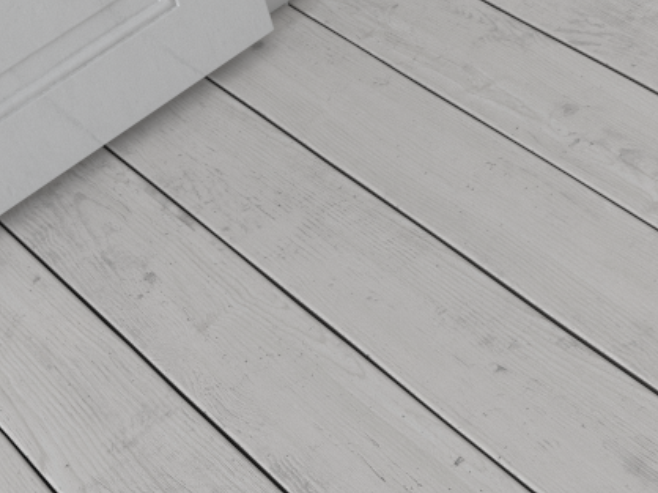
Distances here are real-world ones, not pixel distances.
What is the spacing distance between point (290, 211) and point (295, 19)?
1.26 ft

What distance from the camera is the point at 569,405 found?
1.45 metres

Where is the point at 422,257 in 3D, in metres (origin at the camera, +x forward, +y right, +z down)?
(1.64, 0.11, 0.01)

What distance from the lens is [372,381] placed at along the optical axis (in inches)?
60.3

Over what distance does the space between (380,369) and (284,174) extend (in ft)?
1.15

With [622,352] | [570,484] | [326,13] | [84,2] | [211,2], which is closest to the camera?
[570,484]

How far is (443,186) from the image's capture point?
67.5 inches

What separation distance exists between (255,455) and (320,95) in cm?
58

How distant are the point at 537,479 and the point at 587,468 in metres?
0.05

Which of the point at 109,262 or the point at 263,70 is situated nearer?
the point at 109,262

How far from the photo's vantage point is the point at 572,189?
1662mm

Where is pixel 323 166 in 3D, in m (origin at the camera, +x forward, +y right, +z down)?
(1.79, -0.01, -0.10)

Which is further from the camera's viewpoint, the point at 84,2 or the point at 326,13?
the point at 326,13

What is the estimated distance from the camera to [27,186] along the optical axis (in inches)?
71.8

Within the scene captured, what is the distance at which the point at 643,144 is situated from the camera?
5.54 ft

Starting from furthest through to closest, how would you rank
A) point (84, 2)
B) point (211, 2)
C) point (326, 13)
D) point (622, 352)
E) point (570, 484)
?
point (326, 13) > point (211, 2) > point (84, 2) > point (622, 352) > point (570, 484)

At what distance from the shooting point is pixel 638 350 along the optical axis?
1.48 meters

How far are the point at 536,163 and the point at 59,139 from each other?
0.61 m

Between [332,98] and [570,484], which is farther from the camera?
[332,98]

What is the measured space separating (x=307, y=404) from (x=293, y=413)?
0.02 meters

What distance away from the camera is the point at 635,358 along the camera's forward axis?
58.0 inches

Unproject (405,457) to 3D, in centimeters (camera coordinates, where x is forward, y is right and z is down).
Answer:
(145, 8, 22)

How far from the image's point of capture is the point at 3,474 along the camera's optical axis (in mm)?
1558
